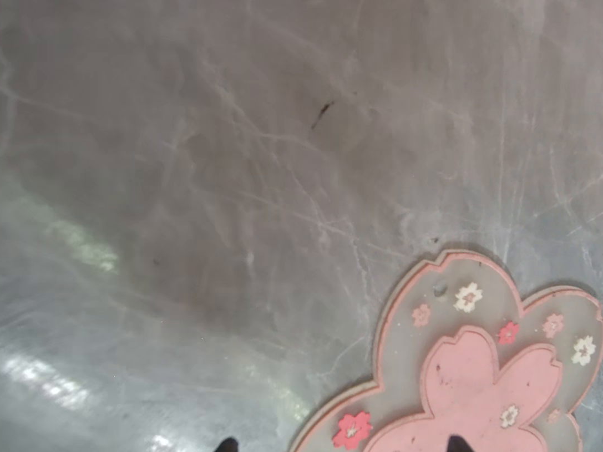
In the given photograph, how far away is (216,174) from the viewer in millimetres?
110

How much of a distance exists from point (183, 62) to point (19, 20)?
0.113 feet

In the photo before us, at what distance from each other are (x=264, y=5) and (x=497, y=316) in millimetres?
132

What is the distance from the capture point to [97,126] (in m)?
0.102

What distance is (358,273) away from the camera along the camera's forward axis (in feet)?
0.412

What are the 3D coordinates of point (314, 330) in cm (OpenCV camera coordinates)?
(0.5, 3.4, 12.6)

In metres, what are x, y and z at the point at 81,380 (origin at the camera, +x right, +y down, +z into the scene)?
(-0.062, 0.042, 0.112)

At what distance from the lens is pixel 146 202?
10.8 centimetres

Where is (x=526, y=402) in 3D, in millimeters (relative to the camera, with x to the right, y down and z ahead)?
(102, 75, 154)

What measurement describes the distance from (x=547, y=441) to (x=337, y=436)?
0.367ft

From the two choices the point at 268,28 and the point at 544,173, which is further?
the point at 544,173

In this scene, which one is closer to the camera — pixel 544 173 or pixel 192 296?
pixel 192 296

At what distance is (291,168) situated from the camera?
4.51 inches

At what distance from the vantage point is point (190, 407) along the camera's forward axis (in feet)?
0.397

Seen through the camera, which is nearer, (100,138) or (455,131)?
(100,138)

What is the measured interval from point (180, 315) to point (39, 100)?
0.201 ft

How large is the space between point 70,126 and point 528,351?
0.585 feet

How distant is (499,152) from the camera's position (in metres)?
0.130

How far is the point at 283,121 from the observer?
0.365 feet

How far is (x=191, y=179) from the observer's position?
0.109m
